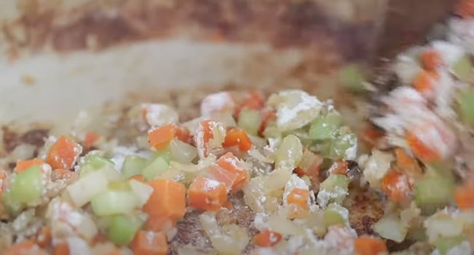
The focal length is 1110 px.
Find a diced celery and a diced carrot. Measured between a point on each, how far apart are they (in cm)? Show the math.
Diced celery: pixel (114, 202), depth ≈ 23.6 cm
Diced carrot: pixel (166, 199), depth ≈ 24.0 cm
Gap in the image plane ≈ 1.1 cm
Depth gap = 24.0 - 23.6 = 0.4 cm
Total distance = √(gap in the image plane² + depth gap²) = √(1.1² + 0.4²) = 1.2 cm
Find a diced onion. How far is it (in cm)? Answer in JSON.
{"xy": [87, 187], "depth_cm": 24.0}
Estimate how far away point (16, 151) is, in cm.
27.2
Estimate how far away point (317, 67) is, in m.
0.301
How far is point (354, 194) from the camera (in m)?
0.259
